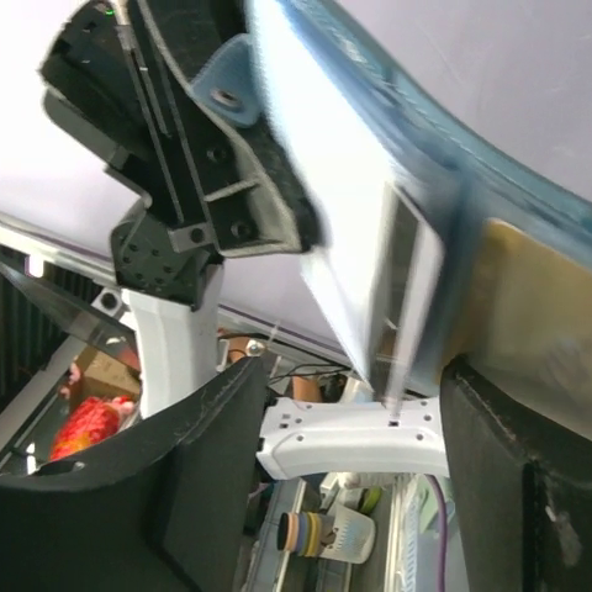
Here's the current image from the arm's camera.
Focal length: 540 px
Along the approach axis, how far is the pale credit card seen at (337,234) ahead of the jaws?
~1.5 centimeters
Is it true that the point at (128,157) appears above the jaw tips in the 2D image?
yes
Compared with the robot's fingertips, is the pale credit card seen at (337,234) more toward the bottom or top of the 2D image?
top
